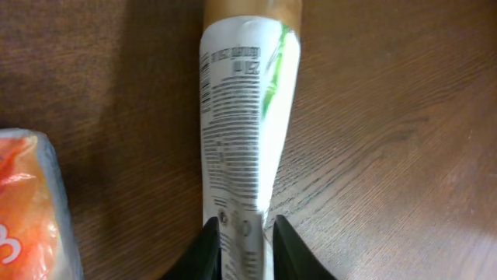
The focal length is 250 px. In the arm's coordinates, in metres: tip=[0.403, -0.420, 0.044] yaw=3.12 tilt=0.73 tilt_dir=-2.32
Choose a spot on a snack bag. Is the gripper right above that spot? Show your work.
Snack bag: pixel (39, 248)
Where the gripper would land: (247, 230)
Gap right in the picture: about -0.065 m
Gap up in the picture: about -0.003 m
Picture right, in the arm's axes = (cos(yaw), sin(yaw)) = (cos(3.12), sin(3.12)) = (-1.000, 0.022)
Picture up, in the arm's axes = (-sin(yaw), cos(yaw)) = (-0.022, -1.000)
Move = gap right * picture right + gap up * picture up = -0.065 * (-1.000, 0.022) + (-0.003) * (-0.022, -1.000) = (0.065, 0.002) m
Target = tip + move = (0.403, -0.420) + (0.065, 0.002) = (0.468, -0.418) m
Length of the move = sqrt(0.065^2 + 0.002^2) = 0.065 m
Lined up (within 0.02 m)? 0.065 >= 0.02, so no
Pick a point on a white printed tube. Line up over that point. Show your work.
White printed tube: pixel (249, 43)
Where the gripper would land: (247, 230)
Gap right in the picture: about -0.001 m
Gap up in the picture: about 0.071 m
Picture right, in the arm's axes = (cos(yaw), sin(yaw)) = (cos(3.12), sin(3.12)) = (-1.000, 0.022)
Picture up, in the arm's axes = (-sin(yaw), cos(yaw)) = (-0.022, -1.000)
Move = gap right * picture right + gap up * picture up = -0.001 * (-1.000, 0.022) + 0.071 * (-0.022, -1.000) = (-0.001, -0.071) m
Target = tip + move = (0.403, -0.420) + (-0.001, -0.071) = (0.402, -0.491) m
Length of the move = sqrt((-0.001)^2 + (-0.071)^2) = 0.071 m
Lined up to begin with (within 0.02 m)? 0.071 >= 0.02, so no
